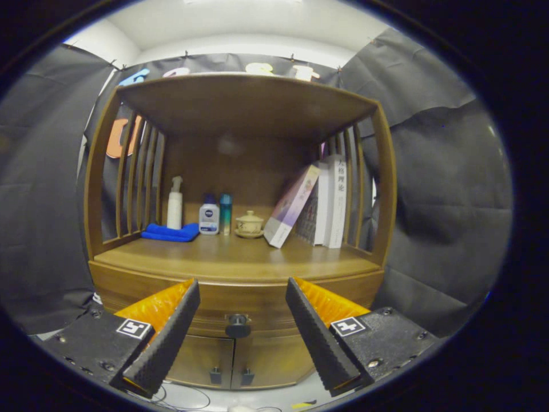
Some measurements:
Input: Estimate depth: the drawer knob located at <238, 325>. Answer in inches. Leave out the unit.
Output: 8.3
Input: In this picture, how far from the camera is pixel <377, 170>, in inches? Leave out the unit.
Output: 34.8
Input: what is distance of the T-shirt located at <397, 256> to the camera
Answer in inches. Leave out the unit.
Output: not in this picture
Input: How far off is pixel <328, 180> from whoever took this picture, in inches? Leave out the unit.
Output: 18.5
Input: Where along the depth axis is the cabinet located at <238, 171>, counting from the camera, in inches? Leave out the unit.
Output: 22.9
